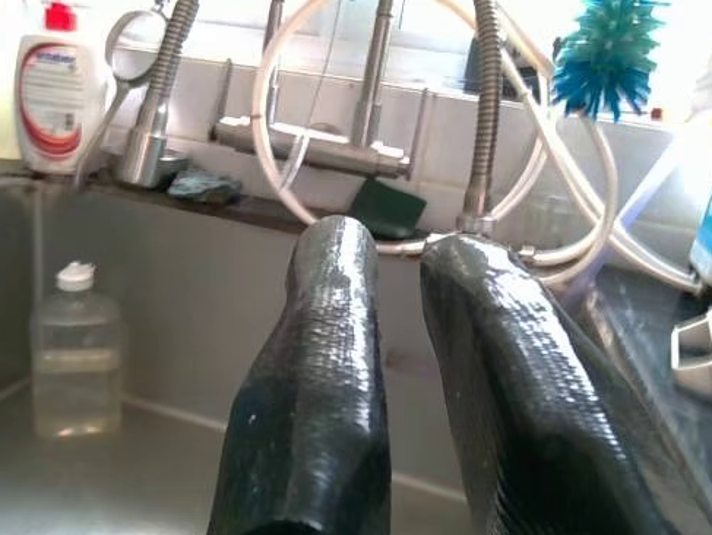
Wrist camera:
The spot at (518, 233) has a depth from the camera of twenty-one inches.
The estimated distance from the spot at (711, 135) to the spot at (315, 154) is twelve inches.
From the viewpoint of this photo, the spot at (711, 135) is eighteen inches away.
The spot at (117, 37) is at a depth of twenty-three inches.
